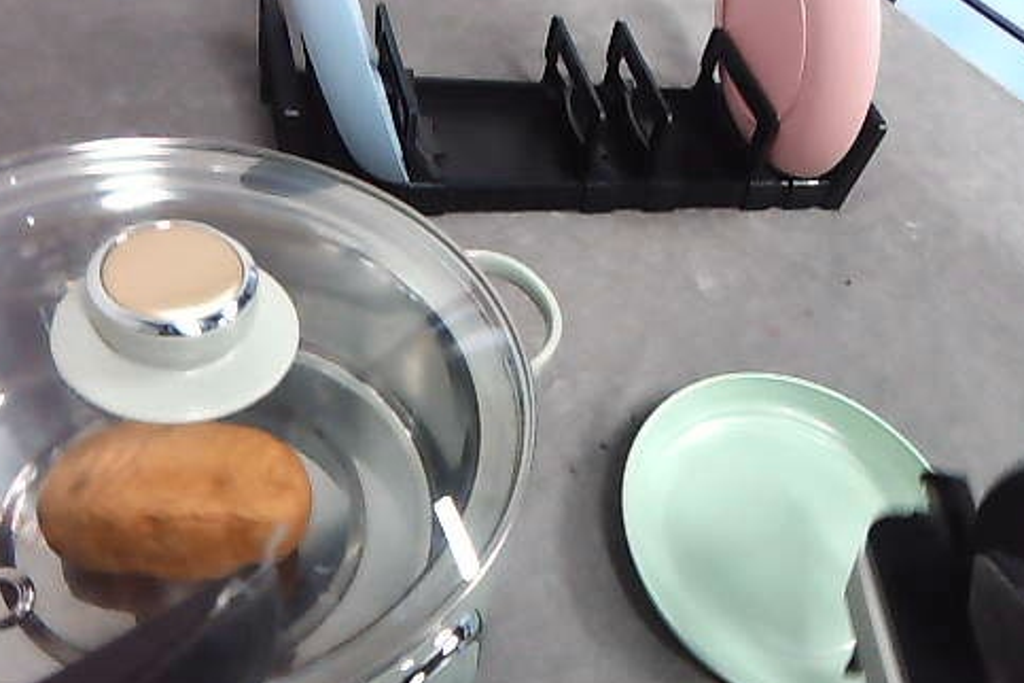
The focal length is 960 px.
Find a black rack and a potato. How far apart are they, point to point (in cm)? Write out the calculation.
Black rack: at (565, 141), depth ≈ 69.3 cm
Potato: at (155, 501), depth ≈ 34.0 cm
Difference in the image plane ≈ 23.6 cm
Depth difference = 69.3 − 34.0 = 35.3 cm
Distance = √(difference in the image plane² + depth difference²) = √(23.6² + 35.3²) = 42.5 cm
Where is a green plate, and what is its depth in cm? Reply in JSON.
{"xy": [760, 476], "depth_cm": 55.7}
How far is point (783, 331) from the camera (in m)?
0.642
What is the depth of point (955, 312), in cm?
70.7
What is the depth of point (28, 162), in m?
0.365
